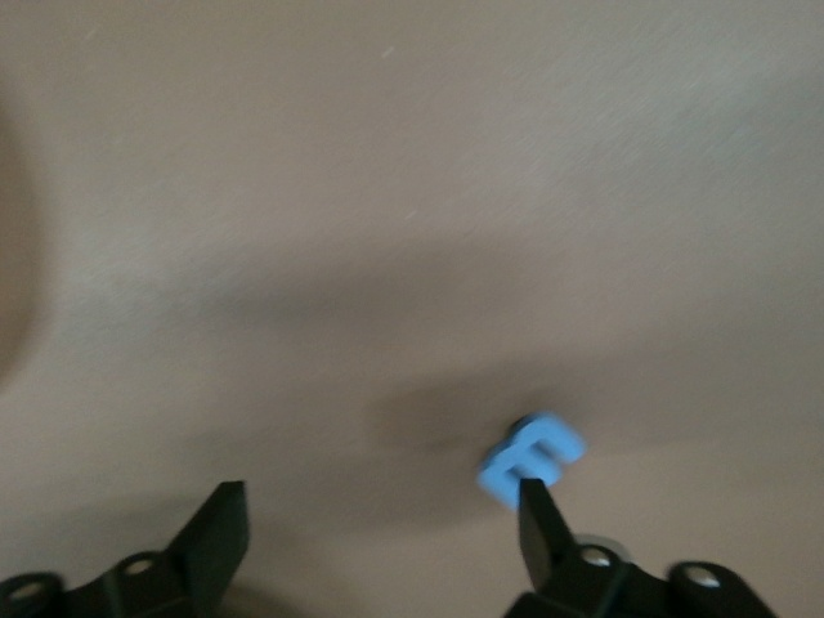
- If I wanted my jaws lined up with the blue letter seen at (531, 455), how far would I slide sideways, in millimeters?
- right 55 millimeters
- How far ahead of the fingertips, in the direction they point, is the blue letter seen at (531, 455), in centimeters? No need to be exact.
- 3 centimeters
